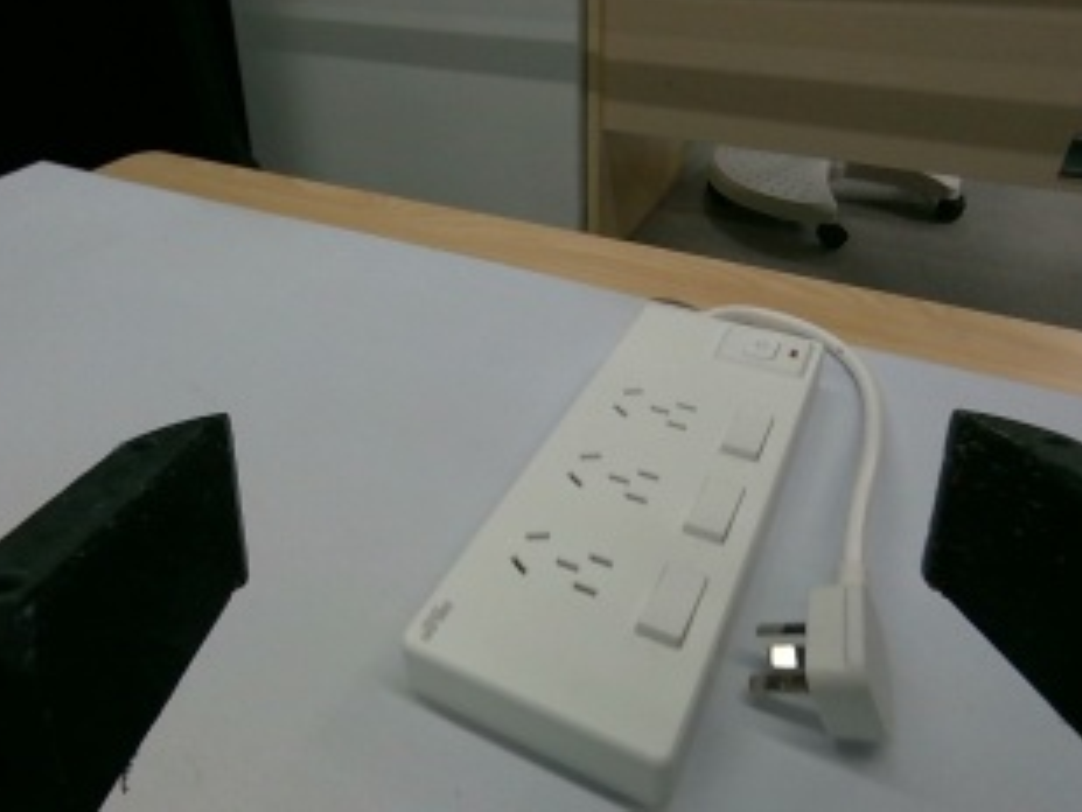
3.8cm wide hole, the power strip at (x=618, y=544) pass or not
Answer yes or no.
no
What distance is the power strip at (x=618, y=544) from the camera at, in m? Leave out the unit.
0.254
